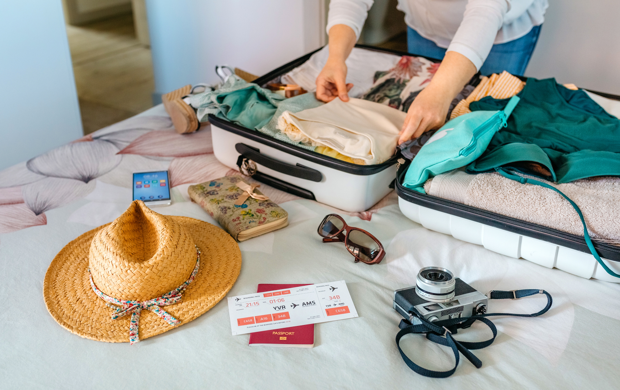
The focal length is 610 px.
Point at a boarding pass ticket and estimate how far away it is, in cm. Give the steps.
Location: (290, 307)
Edge pixels: (230, 316), (351, 300)
Span in the image = √((351 − 230)² + (316 − 300)²) = 122 px
Actual span ≈ 18.5 cm
Distance = focal length × actual span ÷ span in the image = 610 × 18.5 ÷ 122 = 92.5 cm
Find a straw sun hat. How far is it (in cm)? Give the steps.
Location: (139, 275)
Edge pixels: (46, 299), (238, 251)
Span in the image = √((238 − 46)² + (299 − 251)²) = 198 px
Actual span ≈ 29.8 cm
Distance = focal length × actual span ÷ span in the image = 610 × 29.8 ÷ 198 = 91.8 cm
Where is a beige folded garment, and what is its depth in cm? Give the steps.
Location: (348, 128)
Edge pixels: (278, 121), (397, 133)
Span in the image = √((397 − 278)² + (133 − 121)²) = 120 px
Actual span ≈ 22.9 cm
Distance = focal length × actual span ÷ span in the image = 610 × 22.9 ÷ 120 = 116.4 cm
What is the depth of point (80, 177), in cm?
125.1
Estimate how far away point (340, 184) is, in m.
1.128
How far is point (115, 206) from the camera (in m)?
1.158
